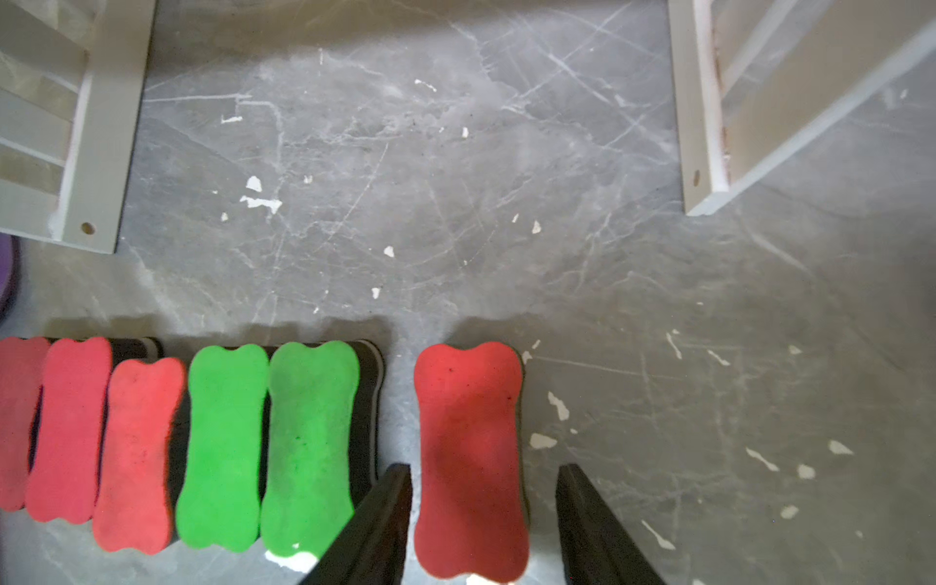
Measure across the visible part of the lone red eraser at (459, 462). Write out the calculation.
Actual span ≈ 3.3 cm
Opposite edges: (420, 462), (520, 462)
Span in the image = 520 - 420 = 100 px
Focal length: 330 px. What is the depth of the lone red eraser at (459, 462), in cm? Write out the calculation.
Depth = focal length · actual span / span in the image = 330 · 3.3 / 100 = 10.9 cm
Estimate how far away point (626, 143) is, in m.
0.134
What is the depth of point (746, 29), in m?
0.097
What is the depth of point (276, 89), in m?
0.169
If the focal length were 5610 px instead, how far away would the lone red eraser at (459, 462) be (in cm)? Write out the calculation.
Depth = focal length · actual span / span in the image = 5610 · 3.3 / 100 = 185.1 cm
